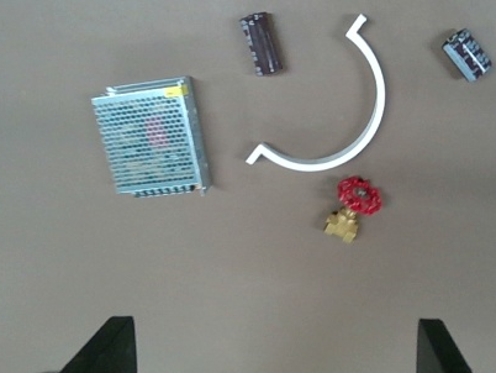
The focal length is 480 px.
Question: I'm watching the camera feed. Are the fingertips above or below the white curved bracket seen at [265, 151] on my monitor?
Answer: below

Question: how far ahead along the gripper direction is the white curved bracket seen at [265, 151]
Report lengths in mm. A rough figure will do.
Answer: 367mm

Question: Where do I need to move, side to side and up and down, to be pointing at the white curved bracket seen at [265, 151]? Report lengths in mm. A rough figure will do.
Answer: left by 35mm; up by 43mm

